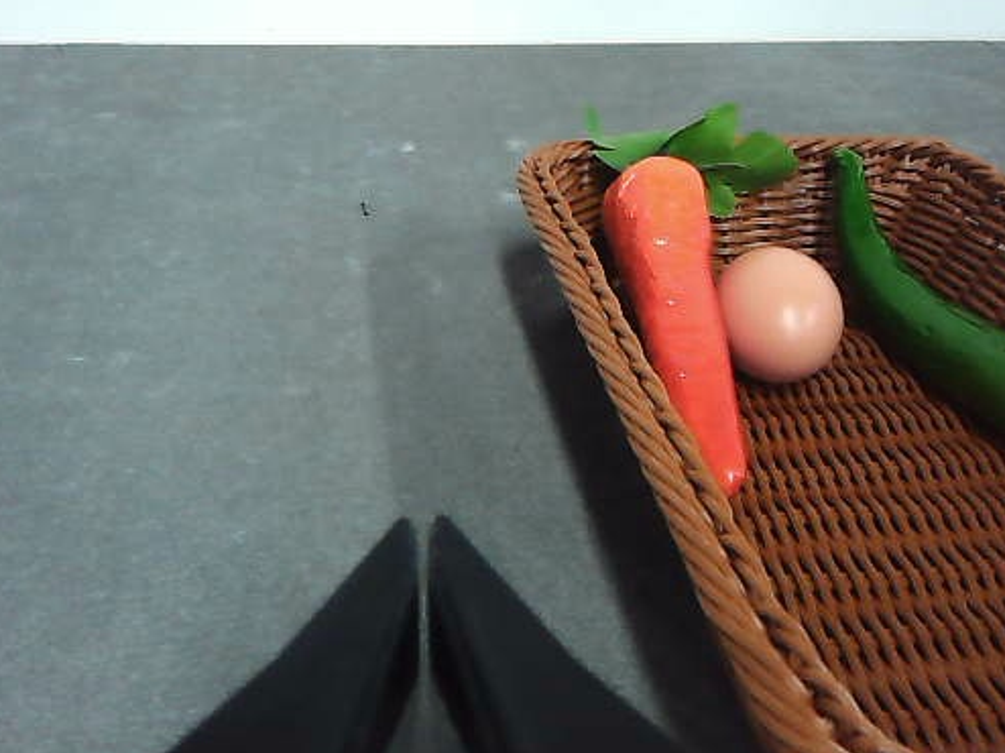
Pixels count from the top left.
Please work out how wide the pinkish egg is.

Approximately 4.1 centimeters.

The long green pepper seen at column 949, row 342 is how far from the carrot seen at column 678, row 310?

Approximately 9.7 centimeters.

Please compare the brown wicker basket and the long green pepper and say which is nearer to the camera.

The brown wicker basket.

